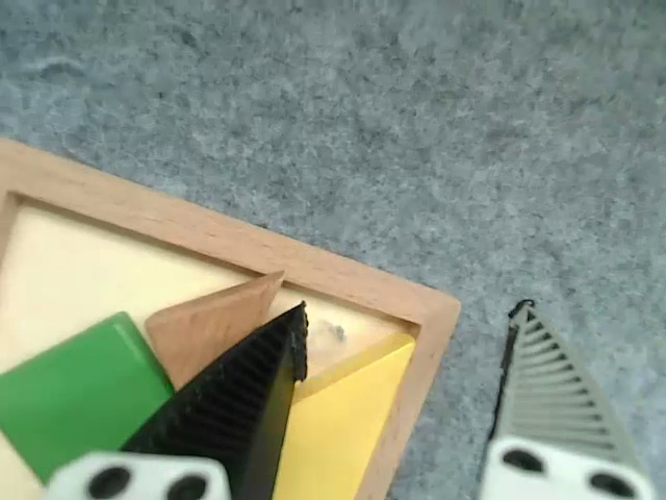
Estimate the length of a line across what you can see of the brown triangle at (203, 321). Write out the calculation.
Physical size ~ 3.1 cm
Opposite edges: (157, 357), (263, 276)
Size in the image = sqrt((263 - 157)**2 + (357 - 276)**2) = 133 px
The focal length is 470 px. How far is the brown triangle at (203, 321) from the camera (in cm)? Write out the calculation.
Depth = focal length * physical size / size in the image = 470 * 3.1 / 133 = 11.0 cm
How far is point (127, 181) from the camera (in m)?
0.105
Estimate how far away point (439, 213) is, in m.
0.132
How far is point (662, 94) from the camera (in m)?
0.143
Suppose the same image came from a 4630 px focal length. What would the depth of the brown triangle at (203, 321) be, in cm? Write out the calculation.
Depth = focal length * physical size / size in the image = 4630 * 3.1 / 133 = 107.9 cm
